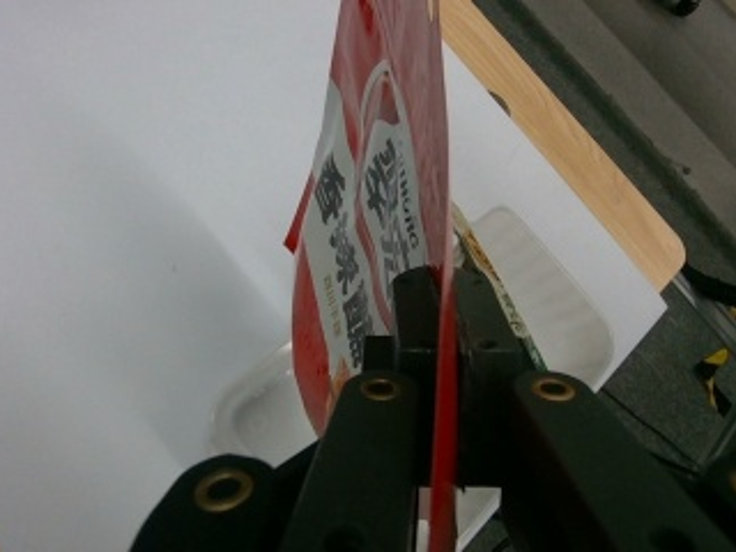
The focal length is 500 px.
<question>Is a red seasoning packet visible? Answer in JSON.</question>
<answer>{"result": true}</answer>
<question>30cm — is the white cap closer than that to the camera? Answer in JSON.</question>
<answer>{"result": null}</answer>
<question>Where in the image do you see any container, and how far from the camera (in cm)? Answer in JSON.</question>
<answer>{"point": [527, 295], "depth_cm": 35.3}</answer>
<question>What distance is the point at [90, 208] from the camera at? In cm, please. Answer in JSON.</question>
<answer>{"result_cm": 35.5}</answer>
